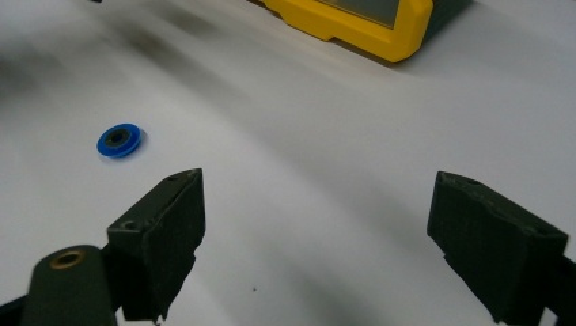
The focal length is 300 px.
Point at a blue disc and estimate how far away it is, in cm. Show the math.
Pixel: (118, 141)
Edges: (98, 140), (139, 140)
Span in pixels = 139 - 98 = 41 px
Actual span ≈ 2.8 cm
Distance = focal length * actual span / span in pixels = 300 * 2.8 / 41 = 20.5 cm
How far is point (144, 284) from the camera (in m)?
0.065
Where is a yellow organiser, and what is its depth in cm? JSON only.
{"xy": [386, 26], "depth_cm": 22.1}
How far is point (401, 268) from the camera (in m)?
0.147
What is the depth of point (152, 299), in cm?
6.6
